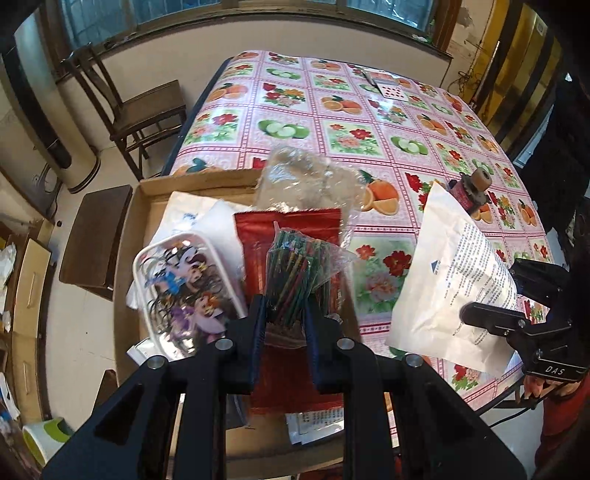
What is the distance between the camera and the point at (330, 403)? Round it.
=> Looks like 6 inches.
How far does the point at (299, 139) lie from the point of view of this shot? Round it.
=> The camera is 13 inches from the point at (299, 139).
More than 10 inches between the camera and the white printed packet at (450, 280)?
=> No.
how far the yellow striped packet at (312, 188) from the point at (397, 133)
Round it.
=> I can't see the yellow striped packet here.
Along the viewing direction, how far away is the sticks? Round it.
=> I'd estimate 5 inches.
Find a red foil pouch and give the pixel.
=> (257, 231)
